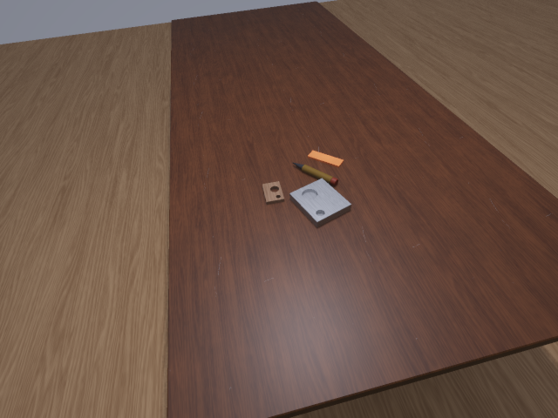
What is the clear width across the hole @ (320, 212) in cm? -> 2
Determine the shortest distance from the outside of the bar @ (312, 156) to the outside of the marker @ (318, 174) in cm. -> 4
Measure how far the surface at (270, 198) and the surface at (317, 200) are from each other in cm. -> 11
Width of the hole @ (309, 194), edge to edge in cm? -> 4
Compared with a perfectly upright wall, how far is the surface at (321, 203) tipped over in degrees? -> 90
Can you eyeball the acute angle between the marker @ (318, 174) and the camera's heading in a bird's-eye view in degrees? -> 47
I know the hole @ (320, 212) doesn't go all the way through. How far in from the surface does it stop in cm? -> 1
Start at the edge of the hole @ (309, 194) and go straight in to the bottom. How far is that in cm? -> 1
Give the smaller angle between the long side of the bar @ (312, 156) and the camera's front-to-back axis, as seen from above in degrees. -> 54
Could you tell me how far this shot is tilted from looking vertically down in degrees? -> 44
